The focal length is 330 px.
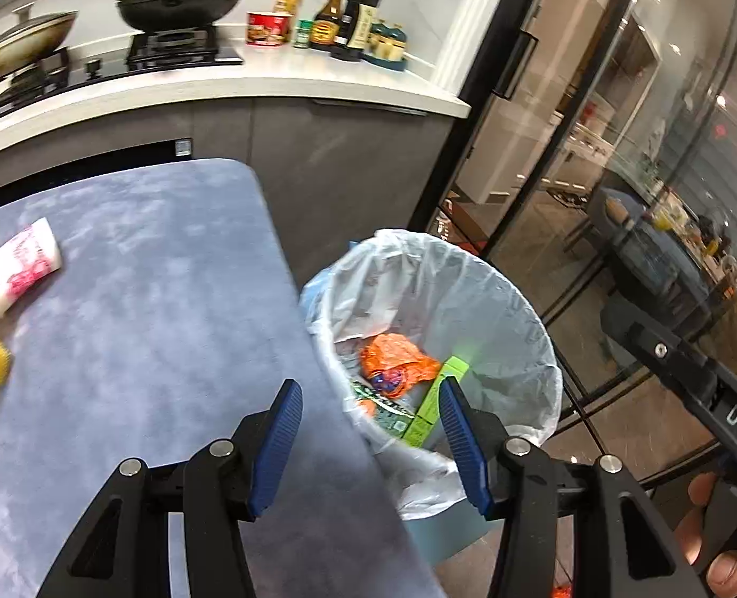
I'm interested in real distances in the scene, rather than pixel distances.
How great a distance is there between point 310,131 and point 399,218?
43.9cm

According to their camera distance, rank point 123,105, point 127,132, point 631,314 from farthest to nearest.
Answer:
point 127,132 > point 123,105 > point 631,314

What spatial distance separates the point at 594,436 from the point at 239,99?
3.462 feet

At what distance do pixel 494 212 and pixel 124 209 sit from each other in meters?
2.204

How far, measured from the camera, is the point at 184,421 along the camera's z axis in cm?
17.5

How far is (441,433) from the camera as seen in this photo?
0.409 m

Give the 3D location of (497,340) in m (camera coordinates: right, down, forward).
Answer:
(0.155, 0.049, 0.371)

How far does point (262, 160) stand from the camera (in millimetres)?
615

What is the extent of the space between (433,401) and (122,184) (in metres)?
0.475

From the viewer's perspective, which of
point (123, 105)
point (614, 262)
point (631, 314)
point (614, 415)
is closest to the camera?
point (631, 314)

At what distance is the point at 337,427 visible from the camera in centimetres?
20.4

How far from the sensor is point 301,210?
2.553 feet

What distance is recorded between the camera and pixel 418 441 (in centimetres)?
41.3

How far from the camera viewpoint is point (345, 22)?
62.7 centimetres

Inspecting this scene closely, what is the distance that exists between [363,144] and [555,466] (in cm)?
75.1

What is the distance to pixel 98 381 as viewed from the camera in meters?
0.166

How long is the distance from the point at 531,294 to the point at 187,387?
79.8 centimetres

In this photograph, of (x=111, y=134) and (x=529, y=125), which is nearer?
(x=111, y=134)

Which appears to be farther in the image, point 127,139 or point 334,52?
point 334,52

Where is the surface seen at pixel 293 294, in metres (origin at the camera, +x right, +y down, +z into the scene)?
(-0.062, -0.004, 0.269)

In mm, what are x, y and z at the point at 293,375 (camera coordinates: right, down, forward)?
(-52, 53, 220)

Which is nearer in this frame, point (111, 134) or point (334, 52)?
point (111, 134)

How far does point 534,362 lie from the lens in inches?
12.21
